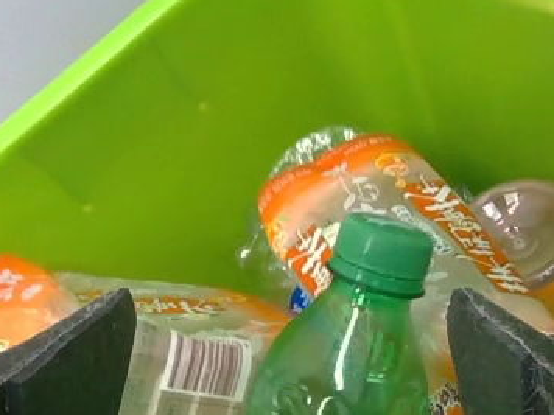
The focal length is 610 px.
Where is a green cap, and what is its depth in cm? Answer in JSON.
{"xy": [382, 255], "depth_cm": 18.0}
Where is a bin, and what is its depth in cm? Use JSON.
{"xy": [517, 45], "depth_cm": 23.5}
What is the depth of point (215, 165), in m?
0.32
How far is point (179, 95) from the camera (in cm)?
28.8
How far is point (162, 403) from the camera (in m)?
0.21
